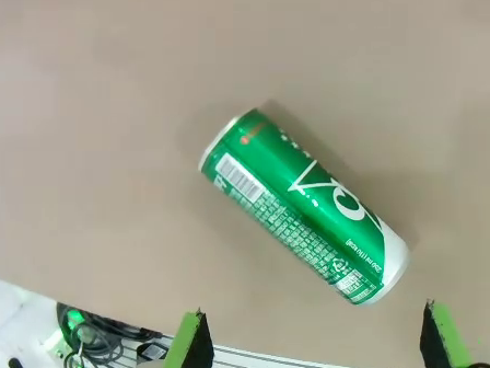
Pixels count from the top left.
how wide would u say the green can at <253, 161> is
=> 49 millimeters
Okay, and how long is the green can at <253, 161>?
=> 134 millimeters
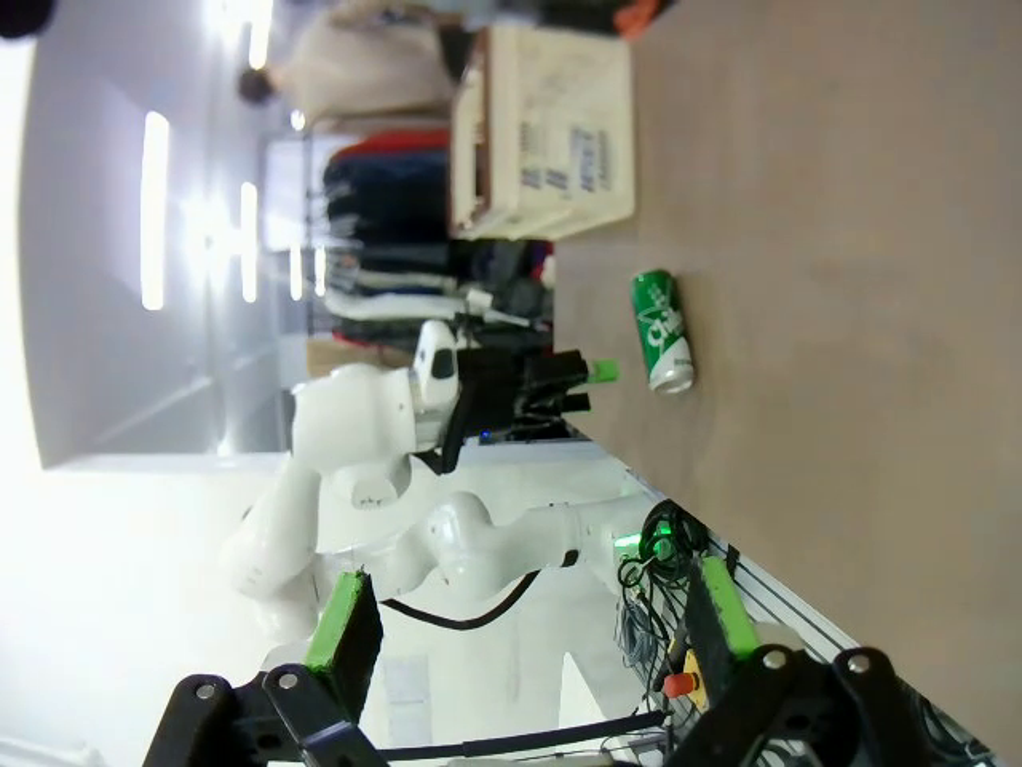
how wide would u say the can at <655, 291> is
=> 50 millimeters
Okay, and how long is the can at <655, 291>?
=> 141 millimeters
